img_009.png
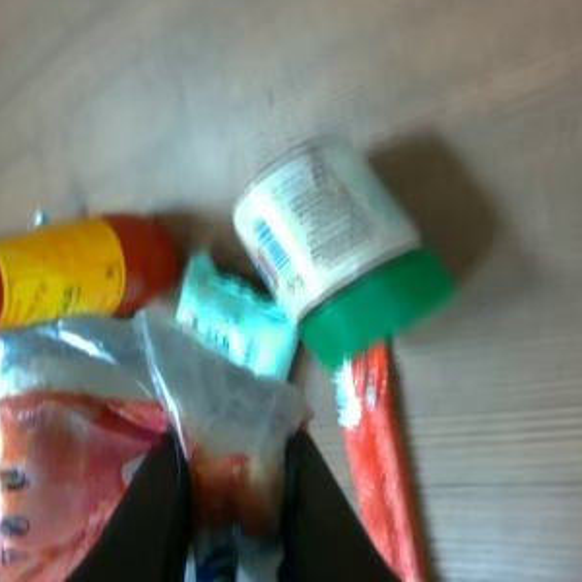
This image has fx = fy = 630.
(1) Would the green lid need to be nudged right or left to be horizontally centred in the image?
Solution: left
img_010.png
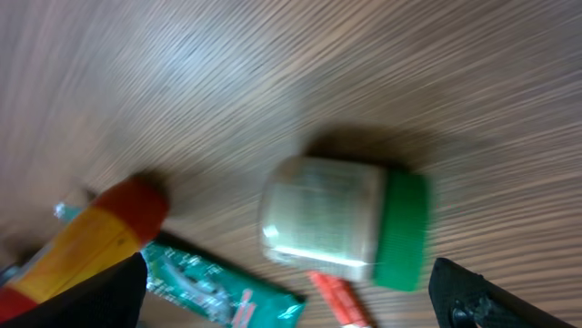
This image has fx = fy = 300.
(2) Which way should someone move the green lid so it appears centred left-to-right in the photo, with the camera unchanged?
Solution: left
